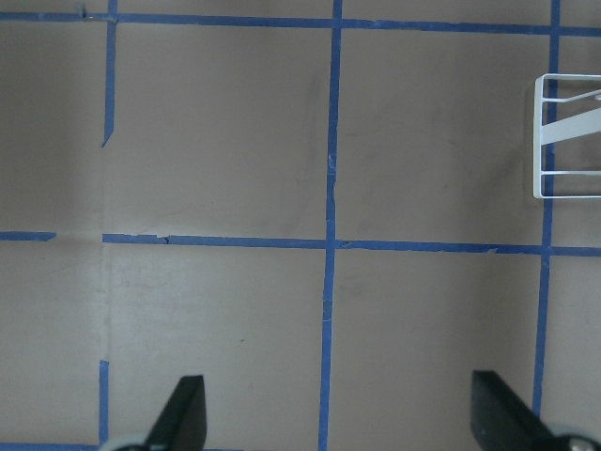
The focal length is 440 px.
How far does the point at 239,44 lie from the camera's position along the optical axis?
470 mm

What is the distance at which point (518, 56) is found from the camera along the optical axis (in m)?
0.47

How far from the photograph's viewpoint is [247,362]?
48.4cm

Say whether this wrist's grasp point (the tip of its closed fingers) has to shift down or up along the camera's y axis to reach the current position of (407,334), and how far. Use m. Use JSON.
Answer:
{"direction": "down", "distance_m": 0.062}

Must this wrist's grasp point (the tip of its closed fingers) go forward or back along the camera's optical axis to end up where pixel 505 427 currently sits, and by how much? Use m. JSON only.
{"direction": "back", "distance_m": 0.041}

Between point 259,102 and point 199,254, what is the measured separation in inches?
6.97

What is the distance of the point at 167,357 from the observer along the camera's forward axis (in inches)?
19.03

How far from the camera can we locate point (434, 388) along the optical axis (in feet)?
1.59

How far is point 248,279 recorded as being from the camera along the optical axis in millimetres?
480

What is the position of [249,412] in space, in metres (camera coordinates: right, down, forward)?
(-0.059, 0.208, 0.486)

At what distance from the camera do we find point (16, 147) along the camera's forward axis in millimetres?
474

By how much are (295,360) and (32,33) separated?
0.46 m

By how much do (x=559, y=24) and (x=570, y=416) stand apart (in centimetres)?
43.2

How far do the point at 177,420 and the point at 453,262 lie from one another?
41.3 cm

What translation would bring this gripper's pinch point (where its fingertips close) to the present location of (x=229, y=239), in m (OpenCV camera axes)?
(-0.092, -0.043, 0.318)

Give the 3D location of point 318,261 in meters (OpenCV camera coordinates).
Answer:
(0.018, 0.040, 0.479)

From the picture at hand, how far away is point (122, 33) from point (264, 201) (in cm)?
23.7

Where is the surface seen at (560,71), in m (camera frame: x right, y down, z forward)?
(0.279, -0.166, 0.470)

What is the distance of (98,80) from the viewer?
47.1 centimetres

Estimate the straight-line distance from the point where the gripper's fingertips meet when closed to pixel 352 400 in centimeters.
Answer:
35.5

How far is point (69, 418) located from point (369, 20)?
1.800ft

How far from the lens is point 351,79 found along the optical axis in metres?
0.47
